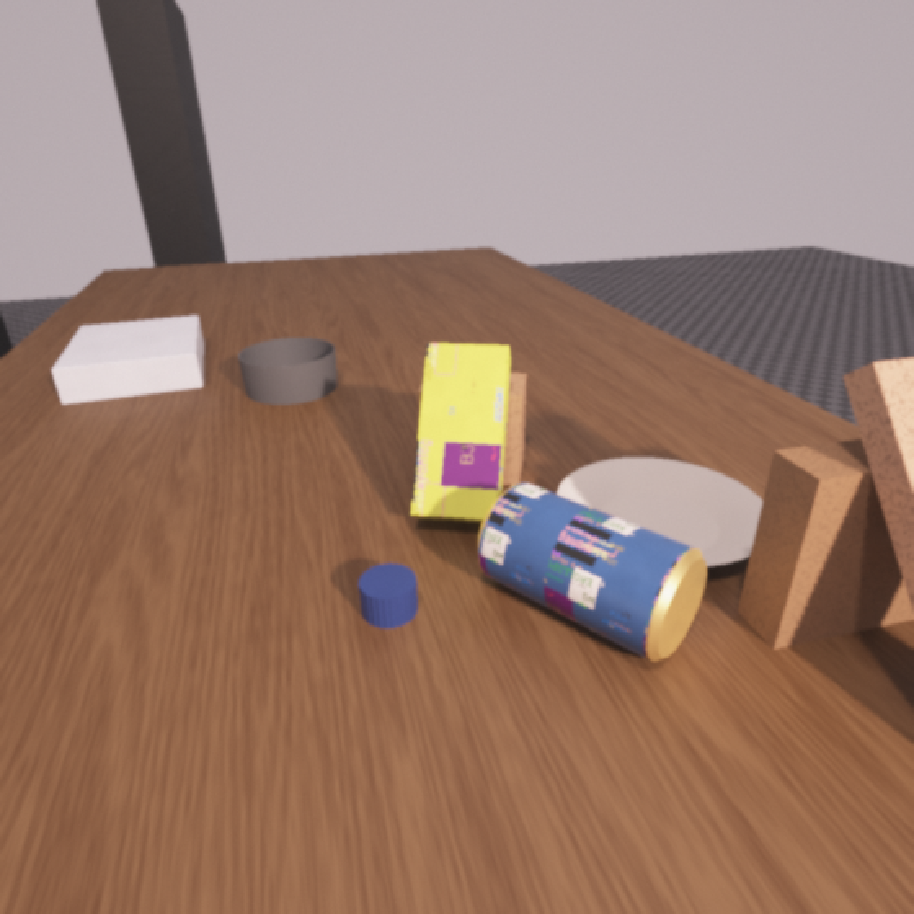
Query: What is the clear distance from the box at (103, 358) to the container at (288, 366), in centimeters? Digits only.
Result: 5.4
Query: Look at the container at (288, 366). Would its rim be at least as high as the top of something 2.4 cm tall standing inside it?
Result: yep
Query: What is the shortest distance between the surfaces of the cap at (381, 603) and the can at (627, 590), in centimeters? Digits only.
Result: 4.0
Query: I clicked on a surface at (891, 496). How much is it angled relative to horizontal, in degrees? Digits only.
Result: 90
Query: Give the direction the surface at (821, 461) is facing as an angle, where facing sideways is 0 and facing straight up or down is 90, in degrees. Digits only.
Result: 90
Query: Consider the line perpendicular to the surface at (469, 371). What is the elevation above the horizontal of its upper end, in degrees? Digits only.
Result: 37
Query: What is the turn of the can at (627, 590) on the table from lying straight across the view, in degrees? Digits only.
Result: 42
